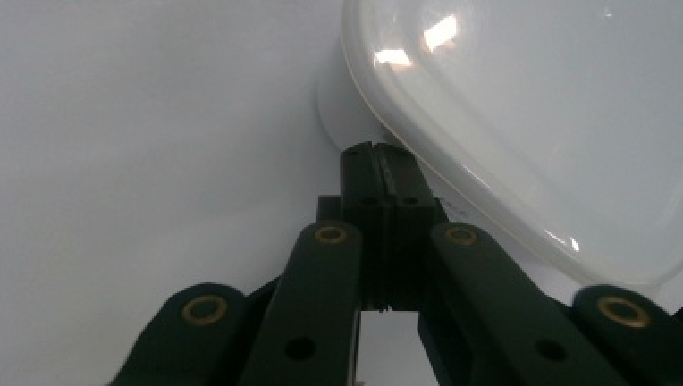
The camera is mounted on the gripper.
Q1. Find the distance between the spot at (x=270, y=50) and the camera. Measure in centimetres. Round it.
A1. The depth is 14 centimeters.

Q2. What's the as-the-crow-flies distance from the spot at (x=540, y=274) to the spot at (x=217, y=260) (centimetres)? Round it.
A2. That's roughly 14 centimeters.

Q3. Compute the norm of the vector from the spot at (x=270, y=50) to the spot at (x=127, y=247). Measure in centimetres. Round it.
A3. Estimated: 8 centimeters.

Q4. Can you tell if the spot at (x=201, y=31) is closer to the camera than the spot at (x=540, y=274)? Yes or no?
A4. yes

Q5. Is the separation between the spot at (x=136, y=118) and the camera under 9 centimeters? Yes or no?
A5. no

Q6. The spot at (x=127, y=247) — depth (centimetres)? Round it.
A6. It's 12 centimeters away.

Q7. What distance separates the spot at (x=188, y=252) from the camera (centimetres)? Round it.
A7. 13 centimeters from the camera.

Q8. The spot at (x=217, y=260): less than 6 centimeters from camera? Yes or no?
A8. no

